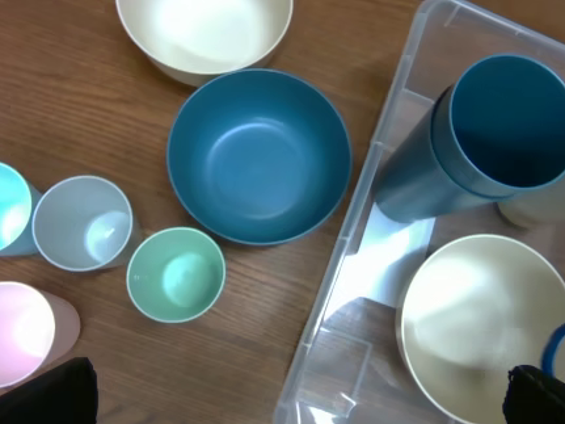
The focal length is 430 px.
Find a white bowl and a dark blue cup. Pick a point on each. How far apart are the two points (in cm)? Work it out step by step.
White bowl: pixel (485, 307), depth ≈ 45.2 cm
Dark blue cup: pixel (489, 148), depth ≈ 34.1 cm
Offset in the image plane ≈ 15.4 cm
Depth offset = 45.2 − 34.1 = 11.1 cm
Straight-line distance = √(offset in the image plane² + depth offset²) = √(15.4² + 11.1²) = 19.0 cm
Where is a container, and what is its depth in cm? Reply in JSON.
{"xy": [358, 416], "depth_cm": 42.0}
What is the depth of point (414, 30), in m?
0.35
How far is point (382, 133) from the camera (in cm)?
34.1
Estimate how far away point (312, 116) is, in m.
0.43
